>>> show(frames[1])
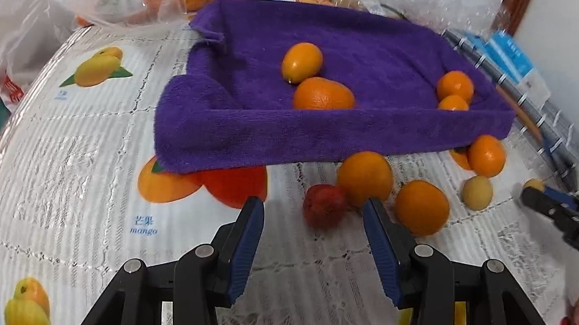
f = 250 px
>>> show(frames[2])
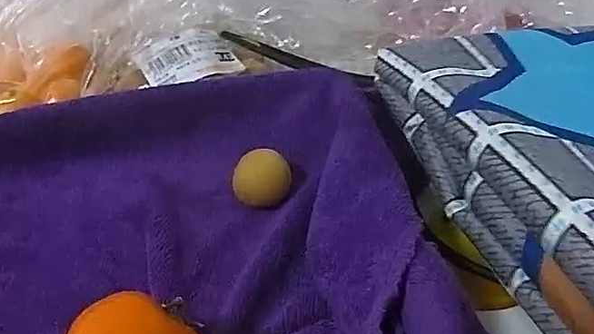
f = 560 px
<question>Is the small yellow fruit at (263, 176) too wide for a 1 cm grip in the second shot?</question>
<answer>yes</answer>
